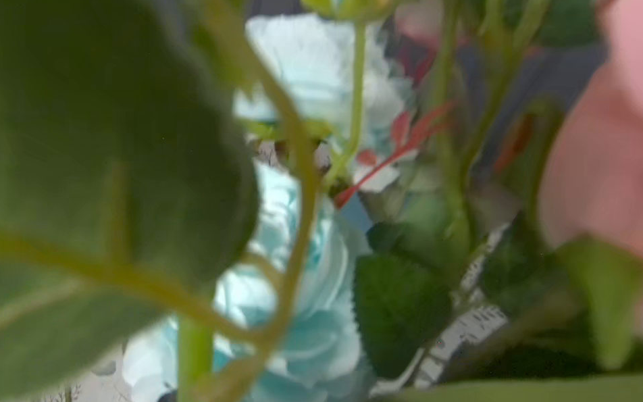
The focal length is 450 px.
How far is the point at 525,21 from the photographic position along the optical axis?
143 millimetres

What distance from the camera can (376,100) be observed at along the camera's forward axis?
147 mm

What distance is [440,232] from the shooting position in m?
0.161

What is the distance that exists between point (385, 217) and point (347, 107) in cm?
3.8

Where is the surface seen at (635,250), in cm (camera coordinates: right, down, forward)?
(4.7, 0.7, 8.9)

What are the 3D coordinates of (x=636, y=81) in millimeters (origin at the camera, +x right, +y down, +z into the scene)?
(44, -17, 81)

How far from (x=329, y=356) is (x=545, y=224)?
2.01 inches

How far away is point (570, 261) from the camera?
3.80 inches

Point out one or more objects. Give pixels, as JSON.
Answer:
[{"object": "green stem", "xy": [194, 368]}]

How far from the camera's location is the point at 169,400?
3.46 inches

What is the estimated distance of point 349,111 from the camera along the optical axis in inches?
5.71

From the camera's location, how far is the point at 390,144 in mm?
154

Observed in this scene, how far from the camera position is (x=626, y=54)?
0.266 ft
